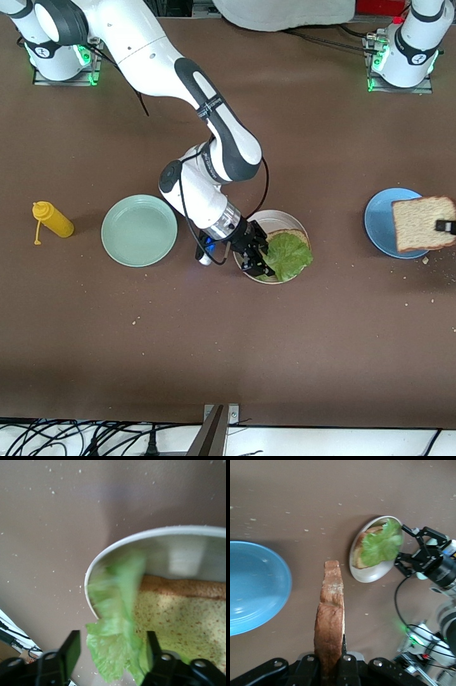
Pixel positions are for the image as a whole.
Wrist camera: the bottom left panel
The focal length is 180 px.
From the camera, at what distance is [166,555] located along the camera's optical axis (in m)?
0.132

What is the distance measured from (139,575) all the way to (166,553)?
0.029m

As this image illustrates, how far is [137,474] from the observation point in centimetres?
10.8

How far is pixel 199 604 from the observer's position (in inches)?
5.11

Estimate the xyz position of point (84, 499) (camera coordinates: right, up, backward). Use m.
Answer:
(-0.021, 0.055, -0.137)

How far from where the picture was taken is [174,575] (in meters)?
0.143

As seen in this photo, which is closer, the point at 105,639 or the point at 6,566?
the point at 105,639

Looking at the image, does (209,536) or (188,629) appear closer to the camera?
(209,536)

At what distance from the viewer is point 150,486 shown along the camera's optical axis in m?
0.110

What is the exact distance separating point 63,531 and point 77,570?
0.161ft

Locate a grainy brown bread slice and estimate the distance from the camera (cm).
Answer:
(191, 622), 14.5 cm

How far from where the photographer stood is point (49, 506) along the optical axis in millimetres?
157

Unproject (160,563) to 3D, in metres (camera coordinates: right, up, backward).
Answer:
(0.037, 0.008, -0.140)

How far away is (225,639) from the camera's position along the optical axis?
5.54 inches

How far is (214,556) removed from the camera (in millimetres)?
116

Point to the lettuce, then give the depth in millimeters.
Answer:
[116, 622], 155 millimeters

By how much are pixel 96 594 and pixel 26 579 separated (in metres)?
0.164

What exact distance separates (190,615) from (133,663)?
6.3cm

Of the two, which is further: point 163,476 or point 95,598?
point 95,598
